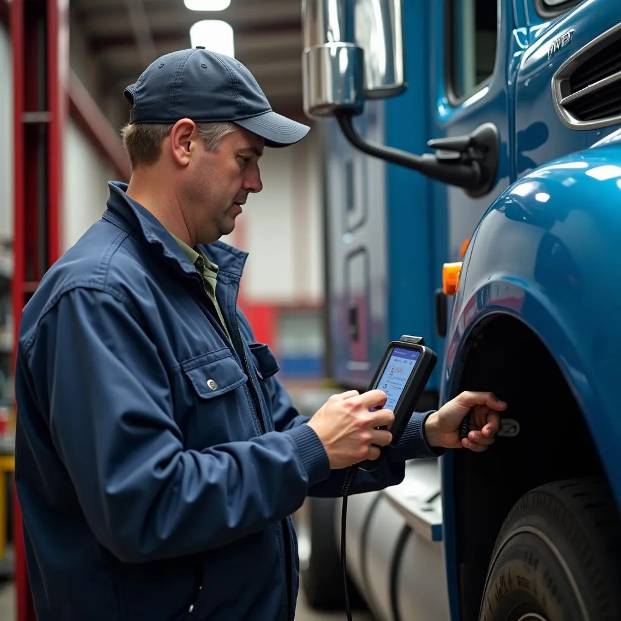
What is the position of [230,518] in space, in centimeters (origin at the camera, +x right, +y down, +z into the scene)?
(-11, 28, 113)

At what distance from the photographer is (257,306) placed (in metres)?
12.6

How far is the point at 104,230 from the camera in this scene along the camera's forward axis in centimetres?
133

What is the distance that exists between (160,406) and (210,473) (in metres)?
0.12

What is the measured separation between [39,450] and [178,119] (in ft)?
1.82

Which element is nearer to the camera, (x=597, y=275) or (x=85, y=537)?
(x=597, y=275)

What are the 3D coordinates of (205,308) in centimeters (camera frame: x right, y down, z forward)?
(-17, 0, 137)

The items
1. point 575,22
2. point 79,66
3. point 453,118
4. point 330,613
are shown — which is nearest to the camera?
point 575,22

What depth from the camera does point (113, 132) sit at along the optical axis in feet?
35.2

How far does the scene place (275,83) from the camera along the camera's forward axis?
11.8 meters

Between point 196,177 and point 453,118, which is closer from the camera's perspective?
point 196,177

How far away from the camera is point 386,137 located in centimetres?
254

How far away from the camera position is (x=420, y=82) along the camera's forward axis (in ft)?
8.02

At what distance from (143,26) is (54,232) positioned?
683 cm

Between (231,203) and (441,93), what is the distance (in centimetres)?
94

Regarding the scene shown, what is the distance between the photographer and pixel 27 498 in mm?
1304

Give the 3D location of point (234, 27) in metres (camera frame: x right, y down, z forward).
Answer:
(-0.87, -3.25, 9.71)

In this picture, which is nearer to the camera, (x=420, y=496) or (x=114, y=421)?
(x=114, y=421)

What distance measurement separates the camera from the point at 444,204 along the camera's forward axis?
2176 mm

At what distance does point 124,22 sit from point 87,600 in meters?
9.53

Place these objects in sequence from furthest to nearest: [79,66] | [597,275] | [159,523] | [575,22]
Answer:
1. [79,66]
2. [575,22]
3. [159,523]
4. [597,275]

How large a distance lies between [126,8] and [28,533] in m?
8.90

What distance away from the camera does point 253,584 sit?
4.30 ft
